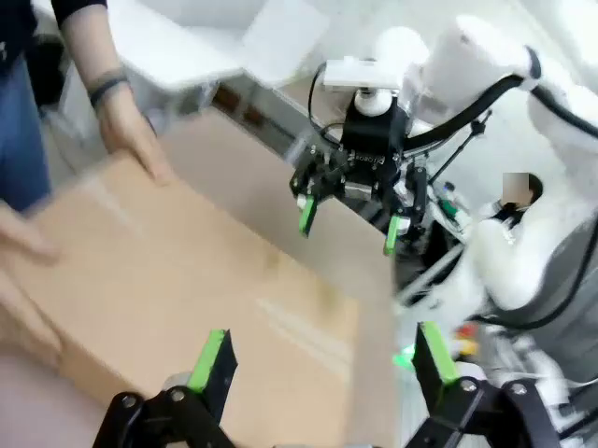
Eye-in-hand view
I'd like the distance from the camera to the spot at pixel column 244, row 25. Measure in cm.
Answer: The camera is 241.3 centimeters from the spot at pixel column 244, row 25.
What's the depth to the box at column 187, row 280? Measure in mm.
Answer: Looks like 309 millimeters.
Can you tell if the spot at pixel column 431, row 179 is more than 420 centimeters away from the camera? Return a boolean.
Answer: False
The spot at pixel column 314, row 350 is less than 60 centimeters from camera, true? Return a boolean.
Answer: True
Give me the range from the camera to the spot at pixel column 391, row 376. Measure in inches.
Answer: Depth: 20.7 inches.
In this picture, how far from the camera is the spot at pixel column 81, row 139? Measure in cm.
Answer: I'd estimate 159.8 centimeters.
